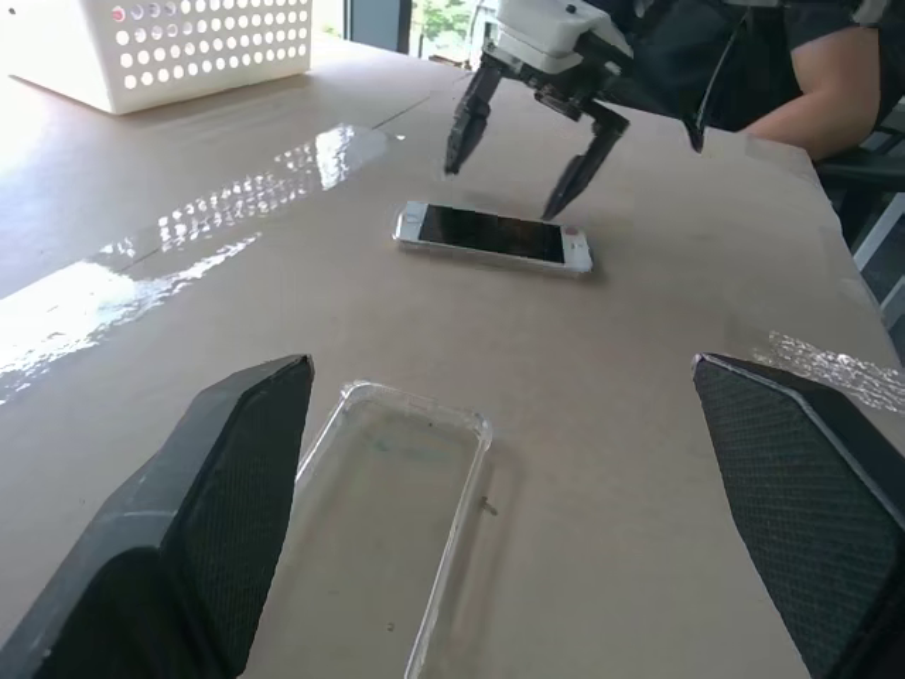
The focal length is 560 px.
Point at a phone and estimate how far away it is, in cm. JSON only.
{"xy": [492, 236], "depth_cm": 33.7}
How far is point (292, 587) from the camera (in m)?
0.16
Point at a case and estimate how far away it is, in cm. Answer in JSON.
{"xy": [375, 524], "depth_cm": 18.5}
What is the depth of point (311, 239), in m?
0.32
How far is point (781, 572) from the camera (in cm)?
7.5
